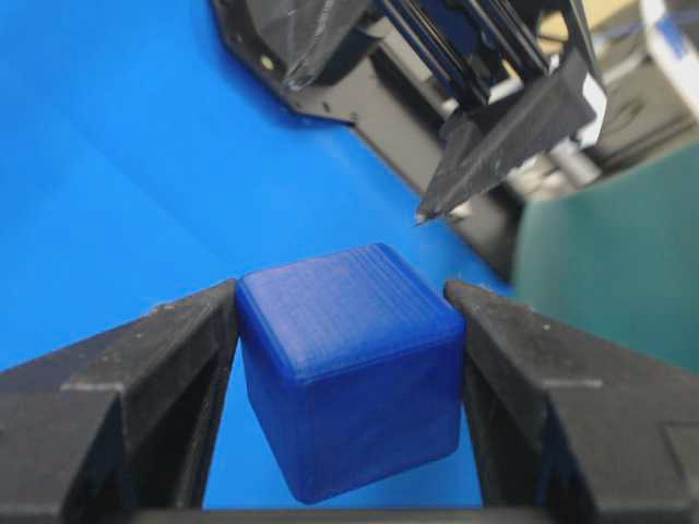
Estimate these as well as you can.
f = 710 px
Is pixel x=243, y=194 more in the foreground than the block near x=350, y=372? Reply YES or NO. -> NO.
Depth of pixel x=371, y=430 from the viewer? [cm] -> 13.5 cm.
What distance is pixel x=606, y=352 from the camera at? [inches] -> 3.8 in.
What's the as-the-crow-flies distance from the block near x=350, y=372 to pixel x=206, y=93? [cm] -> 48.3 cm.
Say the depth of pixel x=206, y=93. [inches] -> 22.3 in.
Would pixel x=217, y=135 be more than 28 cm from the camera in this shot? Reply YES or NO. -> YES.
